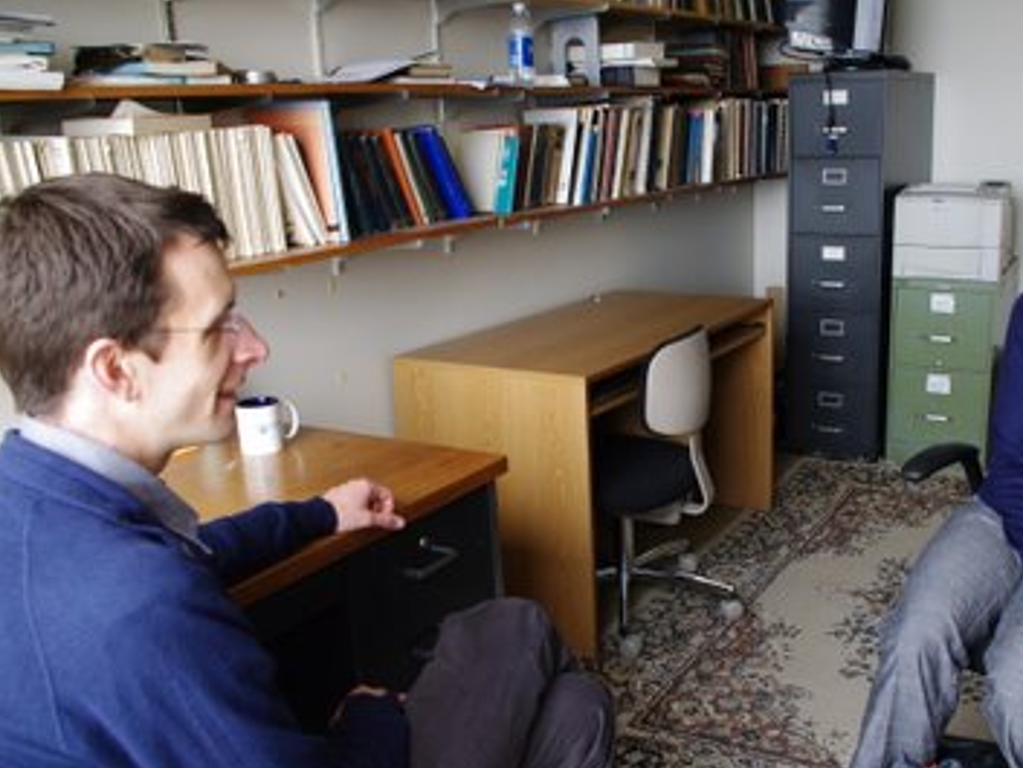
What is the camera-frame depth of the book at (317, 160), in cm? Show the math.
Opposite edges: (253, 103), (350, 238)
Physical size parallel to the image plane ≈ 34.2 cm
Size in pixels = √((350 − 253)² + (238 − 103)²) = 166 px
Focal length ≈ 1080 px
Distance = focal length × physical size / size in pixels = 1080 × 34.2 / 166 = 222.5 cm
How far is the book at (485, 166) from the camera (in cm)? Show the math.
Opposite edges: (485, 127), (485, 213)
Physical size parallel to the image plane ≈ 22.4 cm
Size in pixels = 213 − 127 = 86 px
Distance = focal length × physical size / size in pixels = 1080 × 22.4 / 86 = 281.3 cm
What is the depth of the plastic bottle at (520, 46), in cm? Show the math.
Opposite edges: (520, 0), (522, 82)
Physical size parallel to the image plane ≈ 22.8 cm
Size in pixels = √((522 − 520)² + (82 − 0)²) = 82 px
Distance = focal length × physical size / size in pixels = 1080 × 22.8 / 82 = 300.3 cm
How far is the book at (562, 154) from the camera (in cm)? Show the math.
Opposite edges: (550, 107), (550, 205)
Physical size parallel to the image plane ≈ 27.6 cm
Size in pixels = 205 − 107 = 98 px
Distance = focal length × physical size / size in pixels = 1080 × 27.6 / 98 = 304.2 cm
